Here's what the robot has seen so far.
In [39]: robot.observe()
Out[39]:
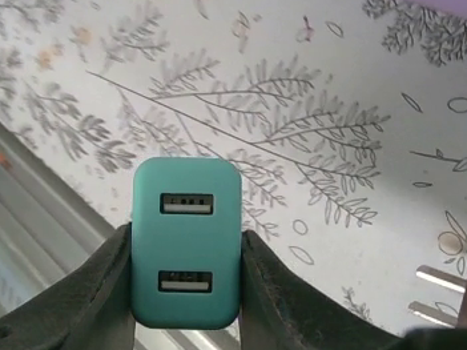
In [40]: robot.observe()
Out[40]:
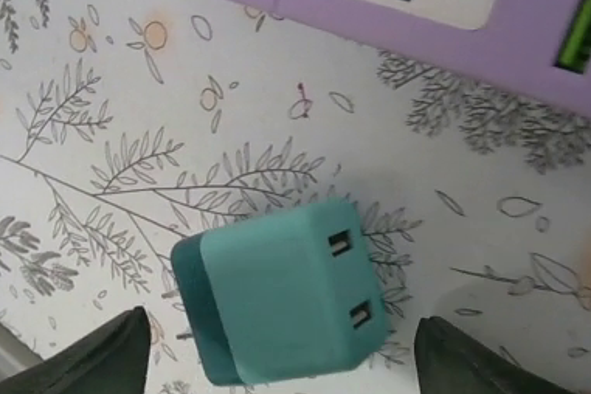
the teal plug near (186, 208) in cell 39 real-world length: 39 millimeters
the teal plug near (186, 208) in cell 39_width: 24 millimeters
